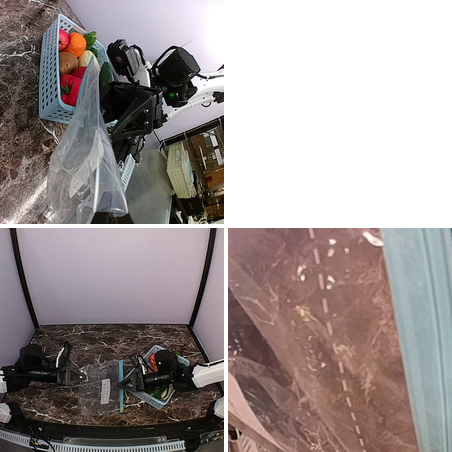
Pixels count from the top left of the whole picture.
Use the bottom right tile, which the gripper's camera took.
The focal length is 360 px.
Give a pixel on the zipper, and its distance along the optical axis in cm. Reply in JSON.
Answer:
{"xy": [439, 292], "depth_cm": 6.9}

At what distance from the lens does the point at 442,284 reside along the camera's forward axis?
68 mm

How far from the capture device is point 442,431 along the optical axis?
84mm

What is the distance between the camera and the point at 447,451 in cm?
8.7

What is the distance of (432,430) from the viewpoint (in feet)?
0.279

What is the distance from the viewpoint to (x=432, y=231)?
0.064 m

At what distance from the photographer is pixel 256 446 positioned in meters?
0.407
